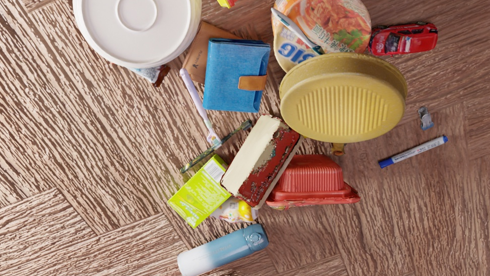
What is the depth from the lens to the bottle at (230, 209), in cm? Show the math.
Edges: (219, 206), (256, 218)
True size parallel to the image plane ≈ 8.5 cm
Size in the image = √((256 - 219)² + (218 - 206)²) = 39 px
Focal length ≈ 460 px
Distance = focal length · true size / size in the image = 460 · 8.5 / 39 = 100.3 cm
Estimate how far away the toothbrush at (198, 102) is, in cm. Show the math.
Edges: (180, 69), (216, 144)
True size parallel to the image plane ≈ 15.5 cm
Size in the image = √((216 - 180)² + (144 - 69)²) = 83 px
Distance = focal length · true size / size in the image = 460 · 15.5 / 83 = 85.9 cm
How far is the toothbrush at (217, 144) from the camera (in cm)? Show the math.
Edges: (180, 170), (251, 121)
True size parallel to the image plane ≈ 17.6 cm
Size in the image = √((251 - 180)² + (170 - 121)²) = 86 px
Distance = focal length · true size / size in the image = 460 · 17.6 / 86 = 94.1 cm
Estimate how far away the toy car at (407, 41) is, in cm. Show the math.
Edges: (368, 42), (437, 35)
True size parallel to the image plane ≈ 12.2 cm
Size in the image = √((437 - 368)² + (42 - 35)²) = 69 px
Distance = focal length · true size / size in the image = 460 · 12.2 / 69 = 81.3 cm
